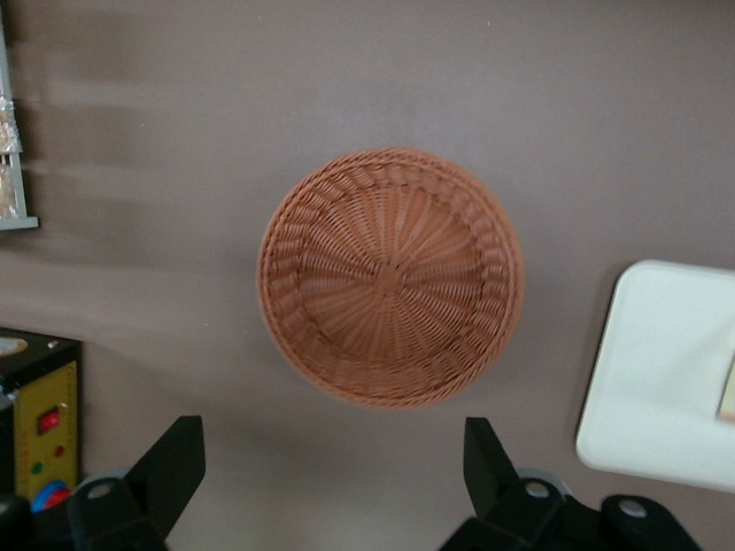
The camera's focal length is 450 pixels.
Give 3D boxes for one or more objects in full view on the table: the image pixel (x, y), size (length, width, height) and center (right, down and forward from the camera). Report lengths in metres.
brown wicker basket: [393, 277], [0.283, 0.283, 0.060], [0.024, 0.007, 0.517] m

